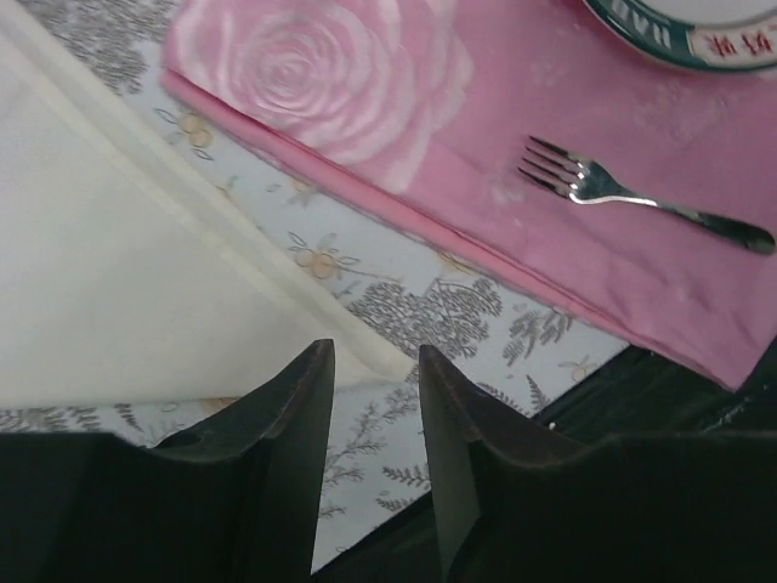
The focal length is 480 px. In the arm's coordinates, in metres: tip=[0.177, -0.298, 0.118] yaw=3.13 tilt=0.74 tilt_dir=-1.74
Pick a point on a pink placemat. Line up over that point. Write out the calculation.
Pink placemat: pixel (366, 73)
Going straight down, the gripper lands at: (350, 302)
Gap right in the image ≈ 0.007 m
Gap up in the image ≈ 0.109 m
Image right, in the arm's axes = (cos(yaw), sin(yaw)) = (cos(3.13), sin(3.13)) = (-1.000, 0.012)
Image up, in the arm's axes = (-sin(yaw), cos(yaw)) = (-0.012, -1.000)
Move = gap right · image right + gap up · image up = 0.007 · (-1.000, 0.012) + 0.109 · (-0.012, -1.000) = (-0.008, -0.109) m
Target = tip + move = (0.177, -0.298) + (-0.008, -0.109) = (0.169, -0.407) m
Distance to move = √((-0.008)² + (-0.109)²) = 0.109 m
Already lined up (within 0.02 m)? 0.109 ≥ 0.02, so no
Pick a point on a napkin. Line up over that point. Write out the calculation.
Napkin: pixel (135, 279)
Going straight down, the gripper lands at: (350, 302)
Gap right in the image ≈ -0.105 m
Gap up in the image ≈ 0.013 m
Image right, in the arm's axes = (cos(yaw), sin(yaw)) = (cos(3.13), sin(3.13)) = (-1.000, 0.012)
Image up, in the arm's axes = (-sin(yaw), cos(yaw)) = (-0.012, -1.000)
Move = gap right · image right + gap up · image up = -0.105 · (-1.000, 0.012) + 0.013 · (-0.012, -1.000) = (0.105, -0.014) m
Target = tip + move = (0.177, -0.298) + (0.105, -0.014) = (0.282, -0.312) m
Distance to move = √(0.105² + (-0.014)²) = 0.106 m
Already lined up (within 0.02 m)? 0.106 ≥ 0.02, so no
